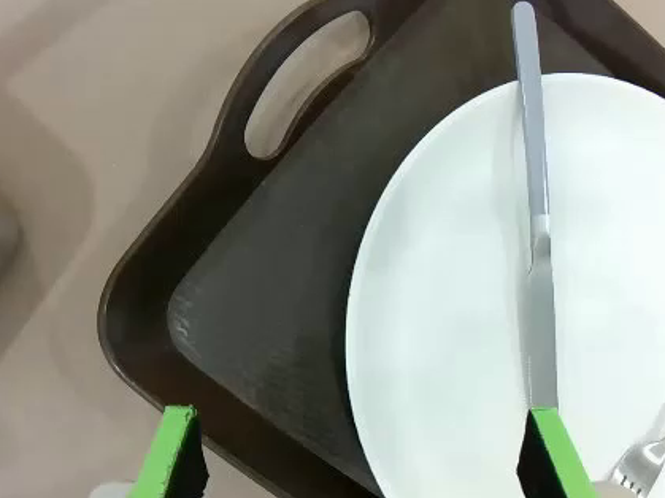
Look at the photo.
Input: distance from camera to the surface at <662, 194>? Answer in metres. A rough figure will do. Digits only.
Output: 0.26
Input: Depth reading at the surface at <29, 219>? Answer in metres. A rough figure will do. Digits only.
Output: 0.24
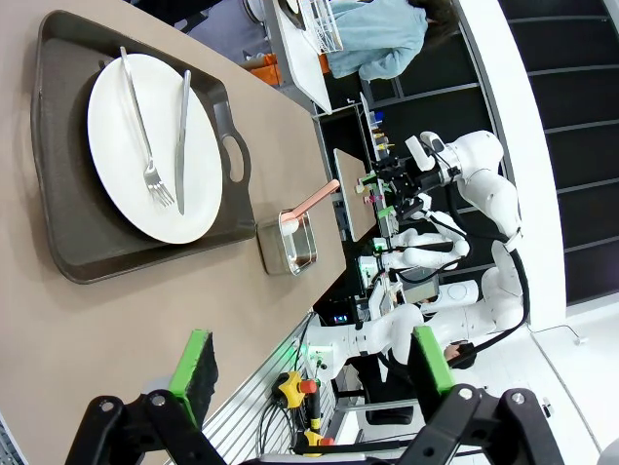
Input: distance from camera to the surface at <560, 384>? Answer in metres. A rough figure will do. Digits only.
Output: 2.76
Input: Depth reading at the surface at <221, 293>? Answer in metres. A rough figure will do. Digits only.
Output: 0.51
